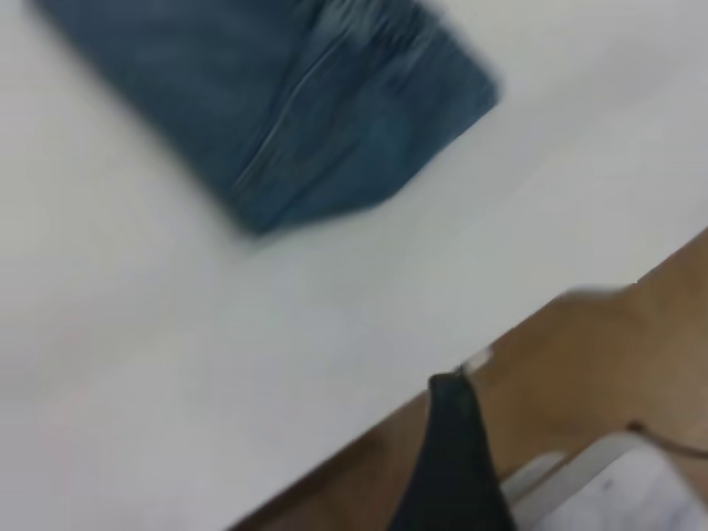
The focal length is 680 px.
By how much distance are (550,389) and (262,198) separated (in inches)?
39.69

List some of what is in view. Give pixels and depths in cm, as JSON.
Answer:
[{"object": "wooden floor", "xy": [620, 354], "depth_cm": 141.9}]

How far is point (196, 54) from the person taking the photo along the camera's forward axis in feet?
1.744

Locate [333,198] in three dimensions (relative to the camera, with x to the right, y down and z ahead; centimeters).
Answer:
(-2.1, -5.7, 51.3)

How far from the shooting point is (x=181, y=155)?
49.8 centimetres

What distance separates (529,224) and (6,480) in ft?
1.342

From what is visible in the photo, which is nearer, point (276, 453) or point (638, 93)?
point (276, 453)

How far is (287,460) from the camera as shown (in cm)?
43.4

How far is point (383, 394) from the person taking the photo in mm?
467

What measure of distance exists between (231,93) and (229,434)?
0.259 m

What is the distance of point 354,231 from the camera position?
510mm

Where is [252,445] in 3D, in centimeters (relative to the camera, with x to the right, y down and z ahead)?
(-6.9, 11.0, 43.3)

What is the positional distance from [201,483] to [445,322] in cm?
20.3

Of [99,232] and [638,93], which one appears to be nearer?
[99,232]

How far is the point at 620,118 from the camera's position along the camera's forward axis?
2.033ft

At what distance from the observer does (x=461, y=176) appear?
55.4 centimetres

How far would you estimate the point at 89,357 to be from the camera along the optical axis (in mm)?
429
